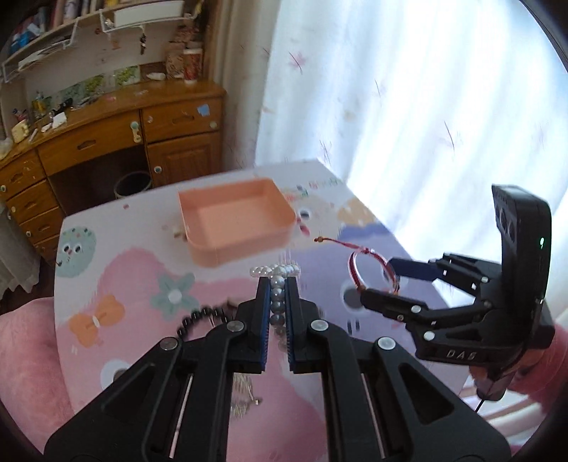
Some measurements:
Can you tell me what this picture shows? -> A black gripper reaches over a table with a floral-patterned cover, where there are beaded pieces of jewellery and an empty pink tray, with a wooden cabinet and white curtains behind.
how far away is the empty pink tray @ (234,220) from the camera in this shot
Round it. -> 0.39 m
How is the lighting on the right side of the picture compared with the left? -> Brighter on the right
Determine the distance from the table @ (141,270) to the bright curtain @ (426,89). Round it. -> 0.56 m
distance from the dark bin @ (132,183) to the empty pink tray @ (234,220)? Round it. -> 1.00 m
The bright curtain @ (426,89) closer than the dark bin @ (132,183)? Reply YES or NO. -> YES
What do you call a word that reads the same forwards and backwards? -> A palindrome
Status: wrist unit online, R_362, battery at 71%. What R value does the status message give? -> The status message gives R_362.
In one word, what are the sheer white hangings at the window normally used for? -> Privacy
